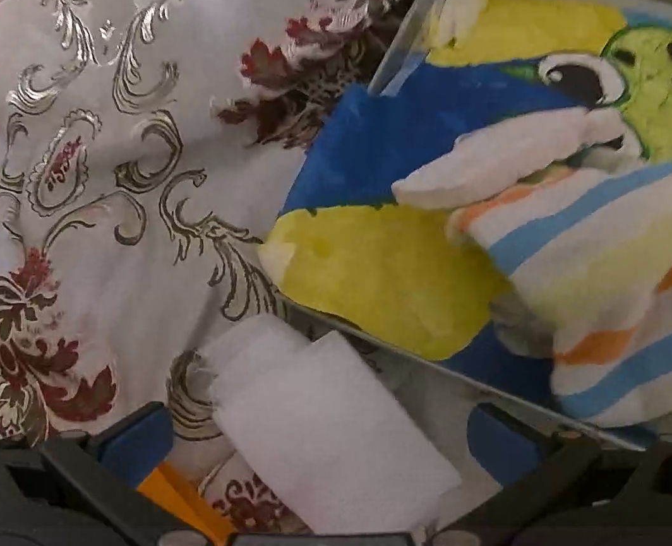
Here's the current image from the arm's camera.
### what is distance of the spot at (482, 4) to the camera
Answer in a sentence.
Its depth is about 0.253 m.

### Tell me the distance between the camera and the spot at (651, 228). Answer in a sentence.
The camera is 0.112 m from the spot at (651, 228).

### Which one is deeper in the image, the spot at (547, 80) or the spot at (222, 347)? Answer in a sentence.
The spot at (547, 80) lies farther out.

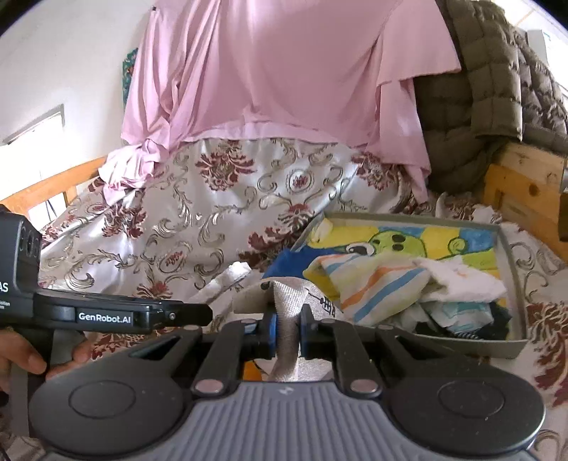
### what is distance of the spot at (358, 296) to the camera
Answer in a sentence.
Its depth is about 0.291 m.

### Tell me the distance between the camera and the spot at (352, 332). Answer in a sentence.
The camera is 0.084 m from the spot at (352, 332).

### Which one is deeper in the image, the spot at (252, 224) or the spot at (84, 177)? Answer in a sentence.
The spot at (84, 177) lies farther out.

